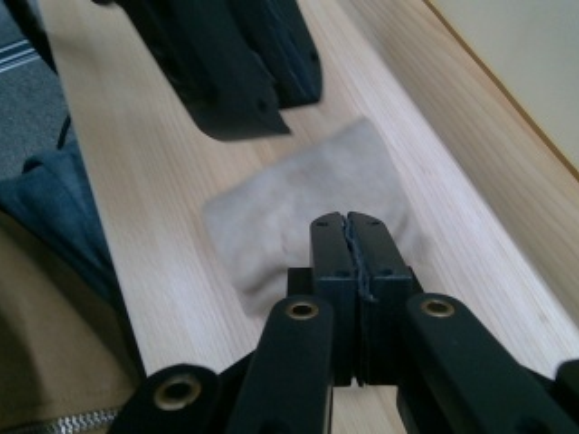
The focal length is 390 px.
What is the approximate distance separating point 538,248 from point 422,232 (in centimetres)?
5.1

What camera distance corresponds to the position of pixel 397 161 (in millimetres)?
191

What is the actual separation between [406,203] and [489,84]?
0.276ft

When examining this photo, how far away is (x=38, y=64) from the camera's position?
1.092 meters

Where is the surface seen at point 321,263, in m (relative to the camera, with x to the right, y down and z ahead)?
(0.006, 0.008, 0.069)

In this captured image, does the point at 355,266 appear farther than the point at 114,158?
No

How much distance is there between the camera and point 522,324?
158 millimetres

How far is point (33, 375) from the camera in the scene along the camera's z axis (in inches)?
7.24

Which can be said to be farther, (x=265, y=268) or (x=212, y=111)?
(x=265, y=268)

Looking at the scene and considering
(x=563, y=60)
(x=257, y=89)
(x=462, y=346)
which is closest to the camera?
(x=462, y=346)

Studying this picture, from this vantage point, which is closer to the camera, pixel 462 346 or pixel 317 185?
pixel 462 346

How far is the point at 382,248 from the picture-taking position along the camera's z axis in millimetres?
72

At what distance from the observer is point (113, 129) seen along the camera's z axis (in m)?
0.216

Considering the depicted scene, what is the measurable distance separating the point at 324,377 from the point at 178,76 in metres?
0.072

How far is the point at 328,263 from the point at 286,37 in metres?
0.059

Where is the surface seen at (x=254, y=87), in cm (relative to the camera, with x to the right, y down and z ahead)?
(-0.8, -3.0, 9.1)

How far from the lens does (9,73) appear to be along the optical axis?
109.3cm

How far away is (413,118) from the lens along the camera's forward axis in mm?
199

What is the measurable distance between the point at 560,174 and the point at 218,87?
0.171 metres

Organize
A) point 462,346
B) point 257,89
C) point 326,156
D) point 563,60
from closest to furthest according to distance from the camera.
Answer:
point 462,346 < point 257,89 < point 563,60 < point 326,156

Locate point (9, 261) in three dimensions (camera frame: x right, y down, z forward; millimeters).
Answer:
(-139, 22, 203)

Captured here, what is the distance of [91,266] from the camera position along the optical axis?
255mm

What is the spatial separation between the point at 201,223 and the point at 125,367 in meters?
0.079
